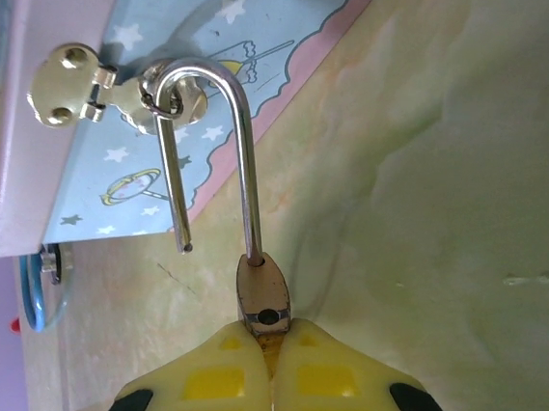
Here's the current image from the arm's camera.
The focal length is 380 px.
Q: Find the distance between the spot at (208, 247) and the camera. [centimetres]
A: 15.8
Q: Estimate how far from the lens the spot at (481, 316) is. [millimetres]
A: 80
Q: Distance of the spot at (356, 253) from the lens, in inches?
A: 4.1
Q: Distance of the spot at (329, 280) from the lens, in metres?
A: 0.110
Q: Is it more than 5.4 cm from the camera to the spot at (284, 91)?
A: yes
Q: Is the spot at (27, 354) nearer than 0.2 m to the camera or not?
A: no
